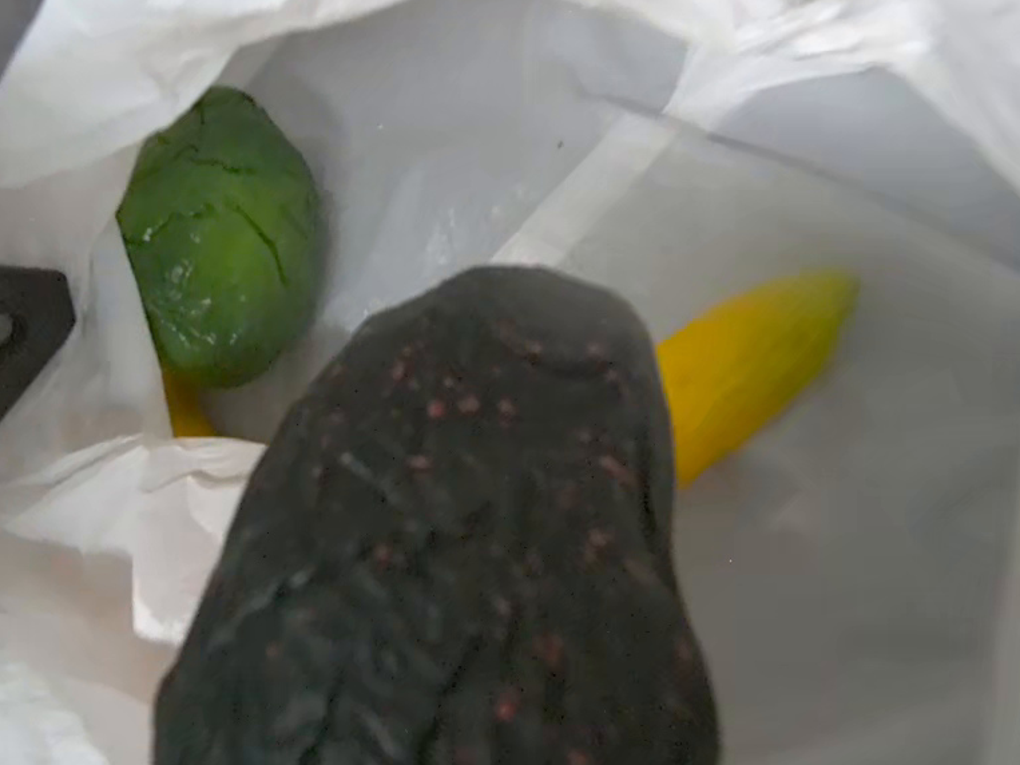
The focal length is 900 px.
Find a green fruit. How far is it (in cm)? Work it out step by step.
Position in the image: (225, 237)
Edge pixels: (131, 265), (320, 206)
Size in pixels = √((320 - 131)² + (265 - 206)²) = 198 px
Actual size ≈ 4.8 cm
Distance = focal length · actual size / size in pixels = 900 · 4.8 / 198 = 21.8 cm
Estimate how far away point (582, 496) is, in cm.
7.7
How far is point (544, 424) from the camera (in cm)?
8.1
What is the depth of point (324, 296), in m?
0.258
